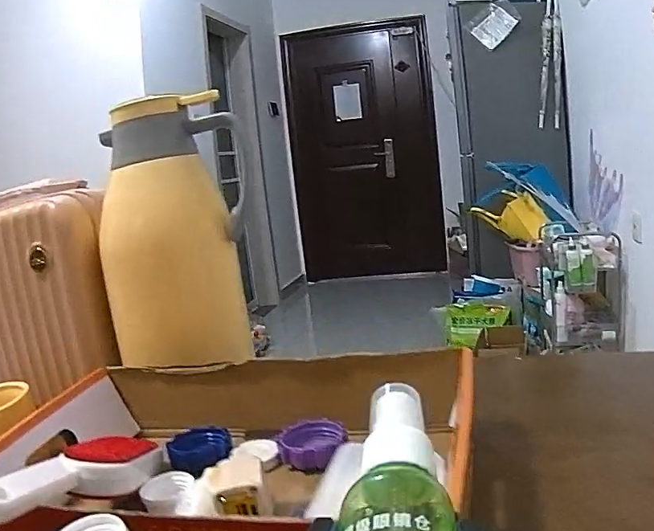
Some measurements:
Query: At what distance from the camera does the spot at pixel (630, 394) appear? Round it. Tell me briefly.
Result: Somewhere near 0.5 m.
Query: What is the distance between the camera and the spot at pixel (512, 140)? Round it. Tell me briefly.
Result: Maybe 2.9 m.
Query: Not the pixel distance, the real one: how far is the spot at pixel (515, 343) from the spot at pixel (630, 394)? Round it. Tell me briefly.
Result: approx 1.7 m
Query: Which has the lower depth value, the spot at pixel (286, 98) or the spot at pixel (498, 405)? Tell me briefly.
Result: The spot at pixel (498, 405) is closer.
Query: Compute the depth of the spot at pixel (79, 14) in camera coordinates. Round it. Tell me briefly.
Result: 2.7 m, roughly.
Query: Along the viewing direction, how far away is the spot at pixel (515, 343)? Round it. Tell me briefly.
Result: The spot at pixel (515, 343) sits about 2.1 m away.
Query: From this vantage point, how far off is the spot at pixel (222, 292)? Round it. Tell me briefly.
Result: Its depth is about 0.6 m.
